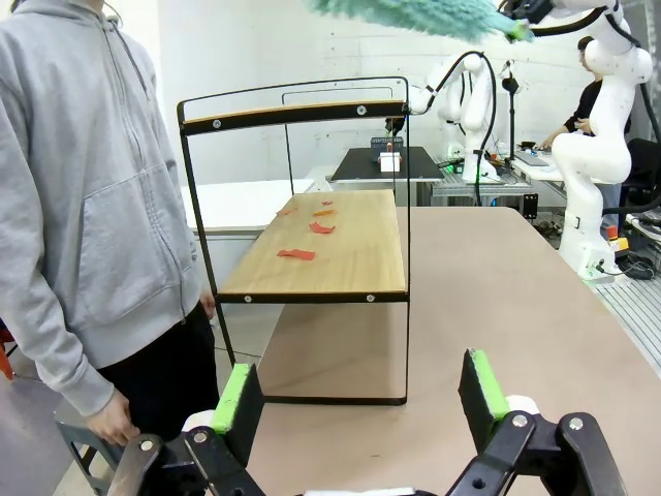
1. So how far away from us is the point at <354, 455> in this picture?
36.3 cm
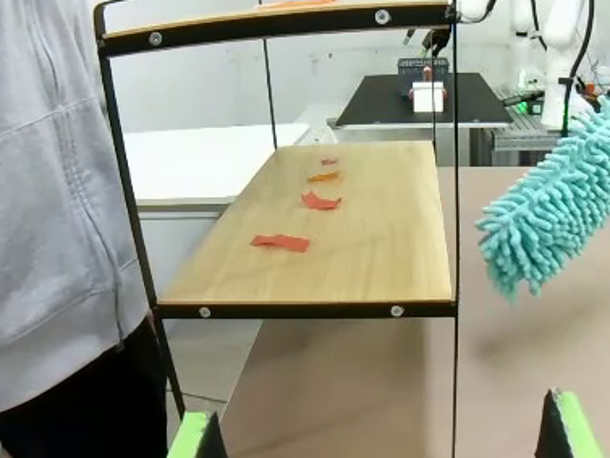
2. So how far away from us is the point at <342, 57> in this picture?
352.7 cm
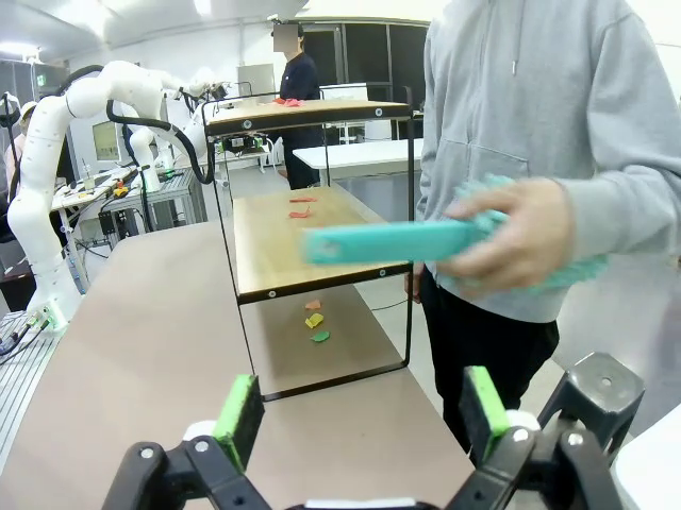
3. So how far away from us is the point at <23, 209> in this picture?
69.0 cm
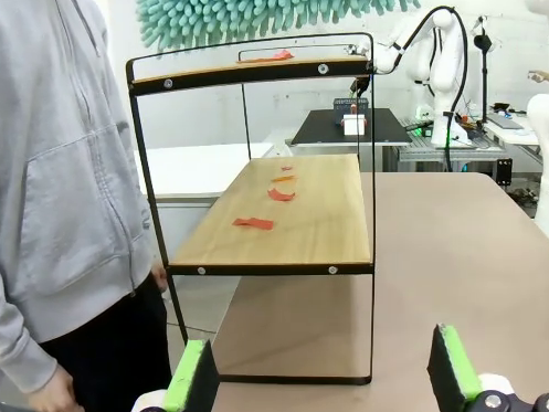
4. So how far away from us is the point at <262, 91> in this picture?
358.0 cm
